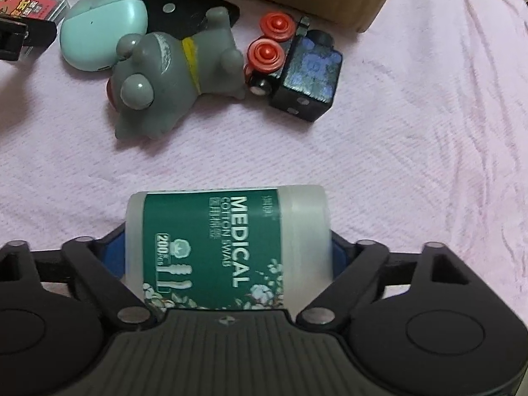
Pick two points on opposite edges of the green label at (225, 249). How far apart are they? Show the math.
Physical size ~ 4.8 cm
Opposite edges: (143, 251), (281, 248)
Size in pixels = sqrt((281 - 143)**2 + (251 - 248)**2) = 138 px
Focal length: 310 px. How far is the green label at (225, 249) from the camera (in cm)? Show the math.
Depth = focal length * physical size / size in pixels = 310 * 4.8 / 138 = 10.8 cm
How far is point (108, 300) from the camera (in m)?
0.061
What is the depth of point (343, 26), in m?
0.181
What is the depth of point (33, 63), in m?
0.176
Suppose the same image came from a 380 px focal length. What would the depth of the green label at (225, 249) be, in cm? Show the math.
Depth = focal length * physical size / size in pixels = 380 * 4.8 / 138 = 13.2 cm
